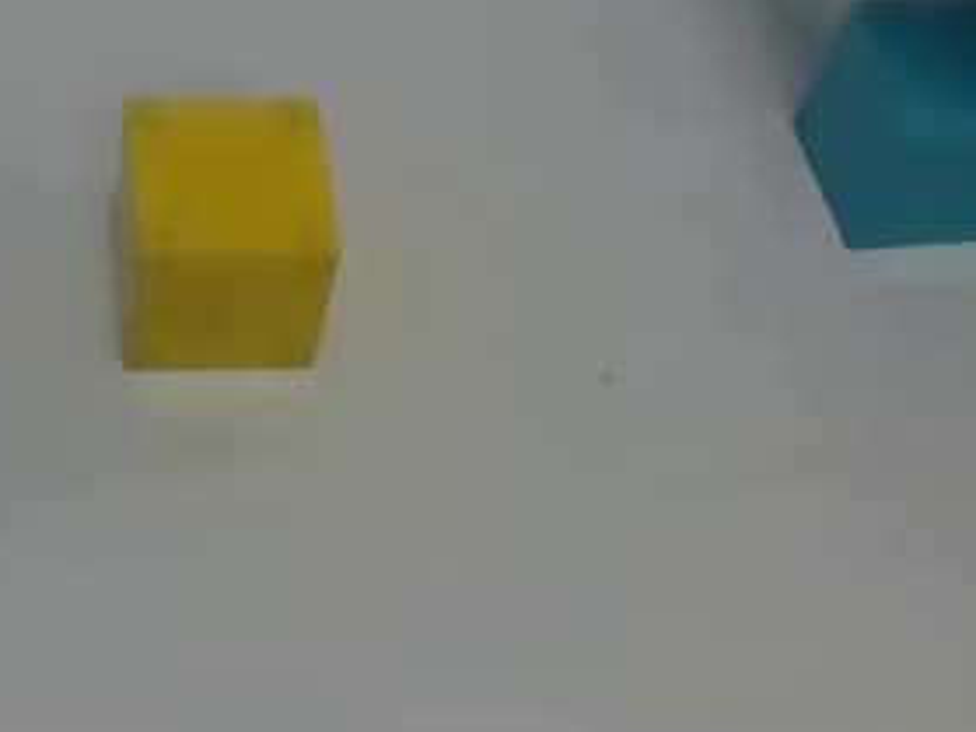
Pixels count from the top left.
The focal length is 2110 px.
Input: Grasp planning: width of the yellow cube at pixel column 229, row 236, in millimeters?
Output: About 42 mm, judging by the image.
